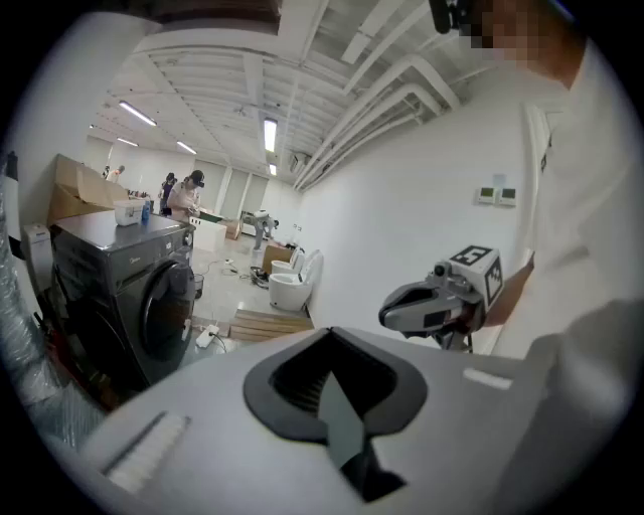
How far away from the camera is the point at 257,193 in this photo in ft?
16.25

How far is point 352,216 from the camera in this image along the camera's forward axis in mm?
1837

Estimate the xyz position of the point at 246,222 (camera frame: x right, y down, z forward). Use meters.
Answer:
(-2.852, -1.181, 5.075)

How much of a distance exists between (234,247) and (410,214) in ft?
13.96

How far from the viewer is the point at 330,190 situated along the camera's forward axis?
9.258ft

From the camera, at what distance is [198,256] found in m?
2.62

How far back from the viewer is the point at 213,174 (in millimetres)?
4248

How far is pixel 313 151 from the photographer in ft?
9.72

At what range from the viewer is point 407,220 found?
1.06 m

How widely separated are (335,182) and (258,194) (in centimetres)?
354.2

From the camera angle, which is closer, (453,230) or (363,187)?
(453,230)

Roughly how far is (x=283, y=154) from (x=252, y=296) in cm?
349.2

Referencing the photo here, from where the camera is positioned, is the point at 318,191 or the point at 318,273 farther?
the point at 318,191

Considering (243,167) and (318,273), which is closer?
(318,273)

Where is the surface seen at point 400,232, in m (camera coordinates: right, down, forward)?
(0.586, -0.173, 1.092)

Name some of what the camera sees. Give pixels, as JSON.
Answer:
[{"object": "exposed white ceiling", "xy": [331, 60]}]

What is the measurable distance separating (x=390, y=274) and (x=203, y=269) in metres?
2.97

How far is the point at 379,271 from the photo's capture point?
47.85 inches
